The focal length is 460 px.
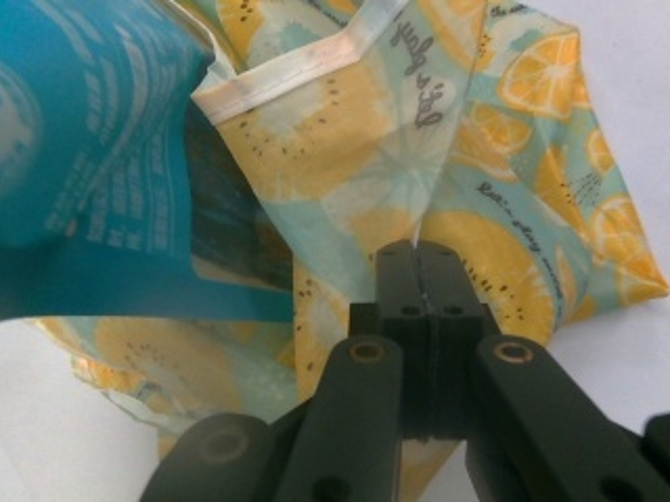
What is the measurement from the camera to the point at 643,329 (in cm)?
19.9

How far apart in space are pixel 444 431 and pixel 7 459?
29.0 cm

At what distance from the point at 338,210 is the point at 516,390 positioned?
0.233 feet

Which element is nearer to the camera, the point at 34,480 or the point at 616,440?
the point at 616,440

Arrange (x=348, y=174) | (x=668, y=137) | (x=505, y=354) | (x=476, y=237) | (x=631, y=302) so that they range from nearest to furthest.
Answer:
(x=505, y=354) < (x=348, y=174) < (x=476, y=237) < (x=631, y=302) < (x=668, y=137)

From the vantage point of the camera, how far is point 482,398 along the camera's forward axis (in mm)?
66

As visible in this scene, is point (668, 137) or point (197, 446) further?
point (668, 137)

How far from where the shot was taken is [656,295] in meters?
0.187

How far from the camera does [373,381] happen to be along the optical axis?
64 mm

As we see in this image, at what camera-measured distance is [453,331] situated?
0.078 metres

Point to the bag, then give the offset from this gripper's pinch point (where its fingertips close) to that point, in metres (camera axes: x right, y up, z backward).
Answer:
[423, 157], offset (0.006, 0.032, -0.012)

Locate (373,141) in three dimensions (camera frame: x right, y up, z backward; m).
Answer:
(0.010, 0.027, -0.112)

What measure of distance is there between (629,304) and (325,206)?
0.158 meters

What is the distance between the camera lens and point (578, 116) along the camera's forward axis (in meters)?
0.209

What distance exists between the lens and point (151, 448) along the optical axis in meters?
0.247

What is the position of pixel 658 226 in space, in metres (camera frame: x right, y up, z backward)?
(0.156, 0.012, -0.206)

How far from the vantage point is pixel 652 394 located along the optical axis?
7.58 inches

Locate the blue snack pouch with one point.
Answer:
[45,157]
